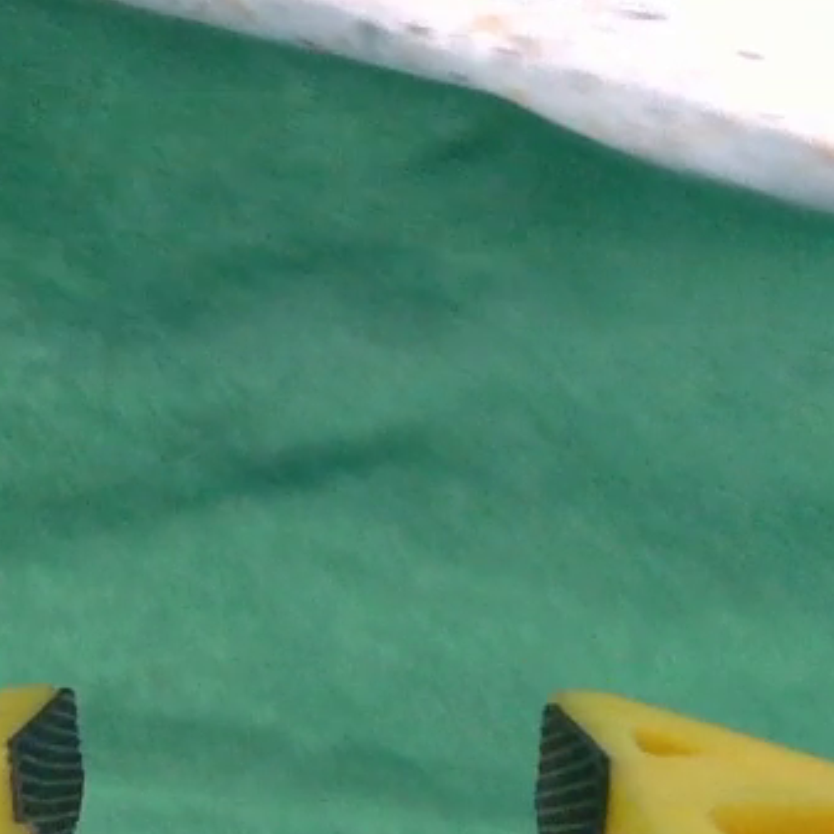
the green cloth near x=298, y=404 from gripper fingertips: 5.5 cm
